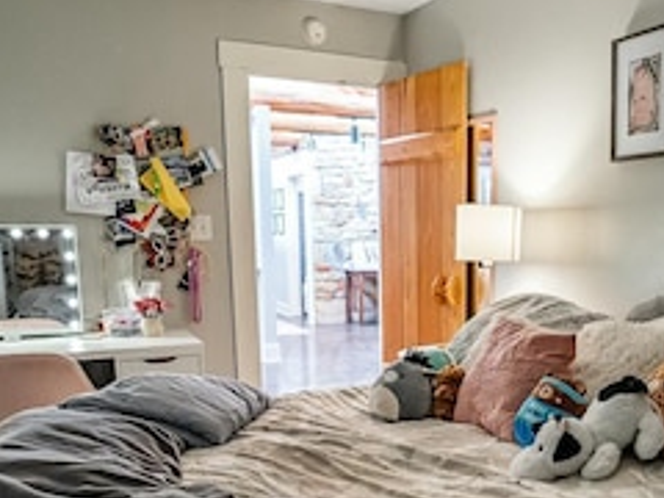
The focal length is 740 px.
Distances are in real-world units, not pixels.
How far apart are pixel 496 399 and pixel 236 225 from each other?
7.81ft

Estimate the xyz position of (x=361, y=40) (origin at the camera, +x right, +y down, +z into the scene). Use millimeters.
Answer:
(208, -1135, 4406)

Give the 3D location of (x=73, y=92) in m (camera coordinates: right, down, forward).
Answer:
(-1.17, -0.70, 3.94)

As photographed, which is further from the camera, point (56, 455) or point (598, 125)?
point (598, 125)

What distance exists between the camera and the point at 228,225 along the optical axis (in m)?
4.16

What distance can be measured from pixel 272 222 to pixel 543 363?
6.98m

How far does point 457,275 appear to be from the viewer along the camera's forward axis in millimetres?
3723

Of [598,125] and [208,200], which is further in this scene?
[208,200]

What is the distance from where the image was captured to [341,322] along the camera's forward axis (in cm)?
873

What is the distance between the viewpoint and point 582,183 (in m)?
2.96

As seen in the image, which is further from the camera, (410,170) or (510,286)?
(410,170)

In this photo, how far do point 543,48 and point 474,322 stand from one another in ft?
4.27

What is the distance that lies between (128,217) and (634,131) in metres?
2.48

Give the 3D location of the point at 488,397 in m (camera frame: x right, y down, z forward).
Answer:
(0.46, 0.43, 2.09)

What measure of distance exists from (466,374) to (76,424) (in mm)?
1114

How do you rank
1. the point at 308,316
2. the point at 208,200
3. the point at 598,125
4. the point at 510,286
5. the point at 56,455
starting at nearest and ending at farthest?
the point at 56,455 < the point at 598,125 < the point at 510,286 < the point at 208,200 < the point at 308,316

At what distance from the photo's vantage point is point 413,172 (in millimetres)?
4099

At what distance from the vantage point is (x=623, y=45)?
2.72 meters

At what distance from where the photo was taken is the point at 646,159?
2.62m

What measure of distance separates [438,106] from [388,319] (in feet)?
3.93

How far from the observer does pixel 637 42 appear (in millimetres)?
2652

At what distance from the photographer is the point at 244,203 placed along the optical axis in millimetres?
4184

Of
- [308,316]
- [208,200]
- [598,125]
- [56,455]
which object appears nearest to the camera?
[56,455]
